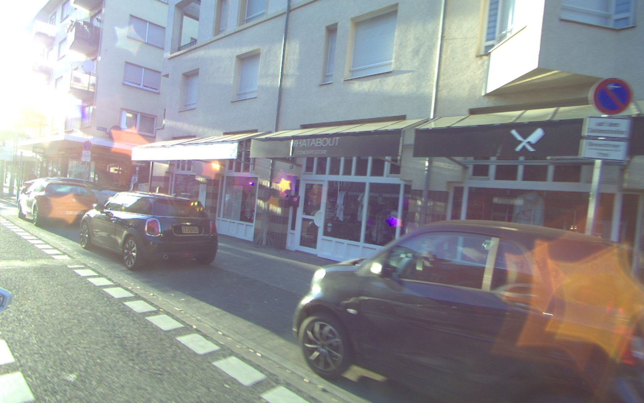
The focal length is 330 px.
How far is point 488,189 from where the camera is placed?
6.92m

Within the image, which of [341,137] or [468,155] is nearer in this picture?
[468,155]

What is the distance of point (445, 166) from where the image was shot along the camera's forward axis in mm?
7266

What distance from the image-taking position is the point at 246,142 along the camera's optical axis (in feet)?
32.6

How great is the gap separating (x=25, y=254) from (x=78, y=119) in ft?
70.8

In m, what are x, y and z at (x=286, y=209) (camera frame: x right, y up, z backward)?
(-1.14, 0.03, -10.29)

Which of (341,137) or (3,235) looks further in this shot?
(3,235)

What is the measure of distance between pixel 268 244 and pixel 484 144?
706 centimetres

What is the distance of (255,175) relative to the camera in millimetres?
11176

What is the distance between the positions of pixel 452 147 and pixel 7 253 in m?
9.20

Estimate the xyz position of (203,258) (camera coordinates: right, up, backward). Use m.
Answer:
(-2.42, -0.92, -6.70)

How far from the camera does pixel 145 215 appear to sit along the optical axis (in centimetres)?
710

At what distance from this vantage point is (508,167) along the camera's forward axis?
6350 millimetres

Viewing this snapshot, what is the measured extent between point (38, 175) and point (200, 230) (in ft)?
112

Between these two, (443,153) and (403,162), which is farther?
(403,162)

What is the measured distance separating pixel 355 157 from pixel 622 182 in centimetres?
467

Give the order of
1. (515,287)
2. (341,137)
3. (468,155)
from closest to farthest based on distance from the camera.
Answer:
(515,287) < (468,155) < (341,137)

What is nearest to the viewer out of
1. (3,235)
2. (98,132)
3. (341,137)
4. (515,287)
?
(515,287)

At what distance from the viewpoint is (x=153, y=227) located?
6.01 metres

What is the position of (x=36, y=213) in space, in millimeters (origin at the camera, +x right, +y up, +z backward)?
(-9068, -101, -10442)

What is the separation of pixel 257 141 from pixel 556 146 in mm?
8826

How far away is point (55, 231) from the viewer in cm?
1074

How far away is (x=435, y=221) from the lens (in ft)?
23.9
